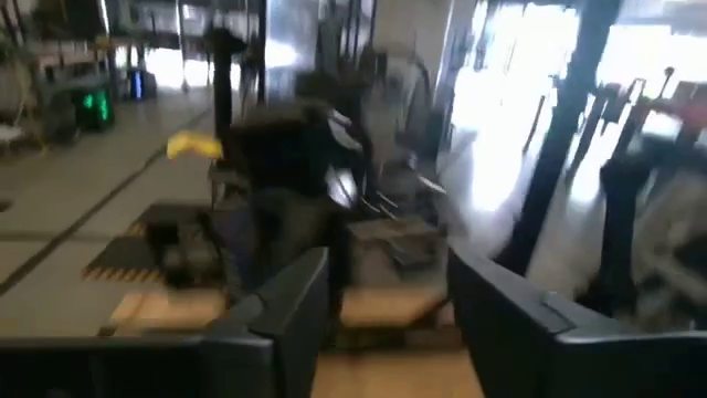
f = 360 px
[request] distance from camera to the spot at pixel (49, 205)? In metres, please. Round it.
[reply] Around 2.7 metres
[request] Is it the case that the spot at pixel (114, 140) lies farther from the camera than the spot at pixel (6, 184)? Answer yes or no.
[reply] Yes
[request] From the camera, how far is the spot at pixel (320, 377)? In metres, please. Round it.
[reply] Around 0.6 metres
